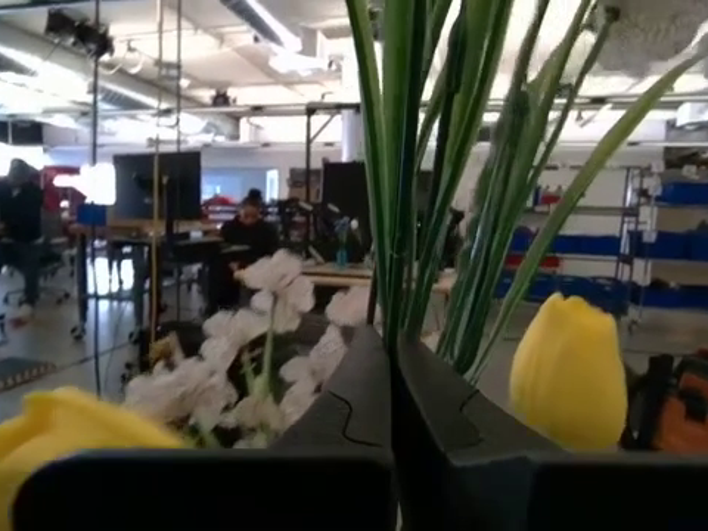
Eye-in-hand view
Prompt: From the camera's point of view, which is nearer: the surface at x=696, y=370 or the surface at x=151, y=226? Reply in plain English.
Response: The surface at x=696, y=370 is closest.

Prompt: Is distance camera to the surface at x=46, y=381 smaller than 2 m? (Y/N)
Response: N

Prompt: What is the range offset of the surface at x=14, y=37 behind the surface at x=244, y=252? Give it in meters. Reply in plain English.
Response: Roughly 1.31 m farther from the camera.

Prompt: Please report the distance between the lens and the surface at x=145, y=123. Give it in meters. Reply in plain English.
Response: It's about 5.31 m away.

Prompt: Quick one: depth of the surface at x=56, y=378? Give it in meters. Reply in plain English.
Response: The camera is 3.16 m from the surface at x=56, y=378.

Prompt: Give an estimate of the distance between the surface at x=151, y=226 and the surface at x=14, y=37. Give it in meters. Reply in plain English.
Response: That's roughly 3.40 m.

